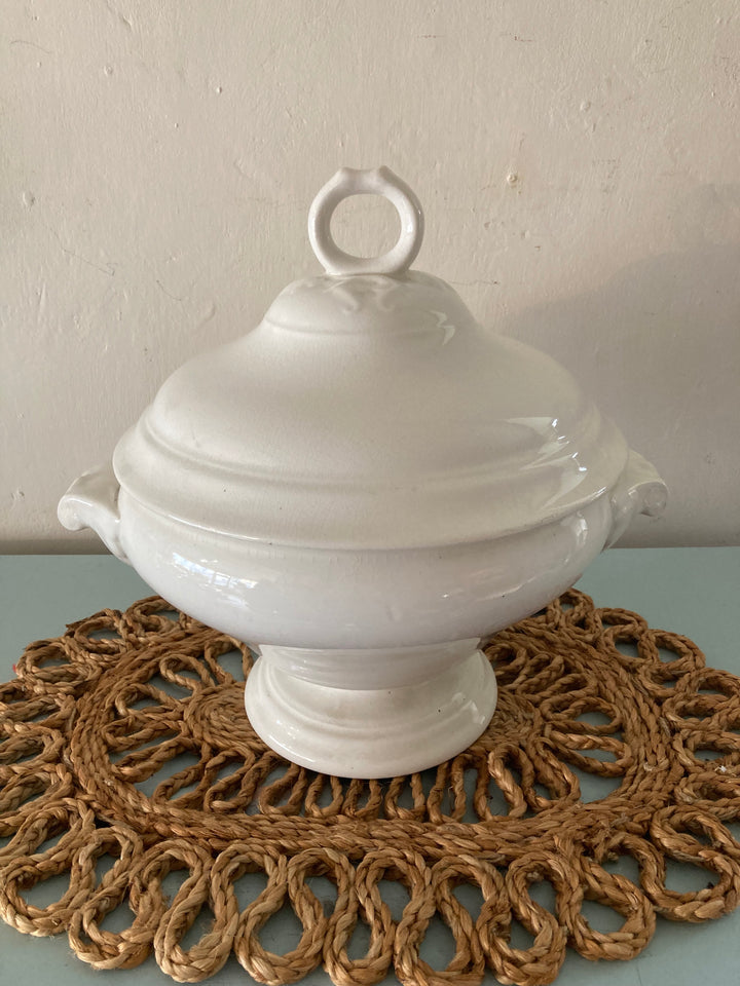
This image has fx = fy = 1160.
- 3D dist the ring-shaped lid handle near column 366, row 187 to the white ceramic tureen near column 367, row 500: 0.177 metres
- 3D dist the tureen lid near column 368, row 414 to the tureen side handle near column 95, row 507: 0.172 metres
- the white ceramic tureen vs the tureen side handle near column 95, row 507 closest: the white ceramic tureen
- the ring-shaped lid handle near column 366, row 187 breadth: 0.060 metres
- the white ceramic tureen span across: 0.284 metres
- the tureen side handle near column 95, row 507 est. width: 0.033 metres
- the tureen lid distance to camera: 0.546 metres
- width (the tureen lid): 0.232 metres
